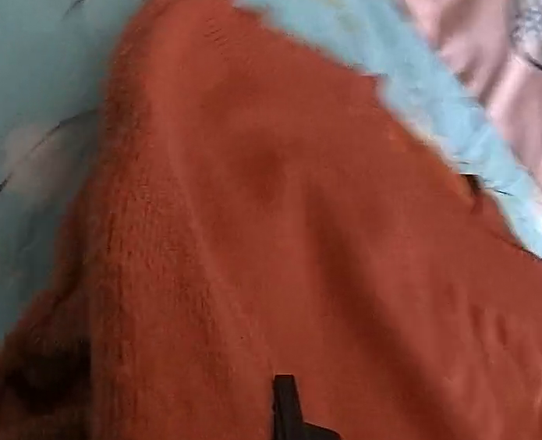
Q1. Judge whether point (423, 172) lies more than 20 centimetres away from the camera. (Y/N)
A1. Y

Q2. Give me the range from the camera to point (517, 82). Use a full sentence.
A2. Seen from the camera, point (517, 82) lies at a depth of 50.4 centimetres.

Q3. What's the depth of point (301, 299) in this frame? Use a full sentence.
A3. Point (301, 299) appears at a camera distance of 19.6 centimetres.

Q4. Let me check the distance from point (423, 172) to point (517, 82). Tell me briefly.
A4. Straight-line distance, point (423, 172) to point (517, 82): 28.1 centimetres.

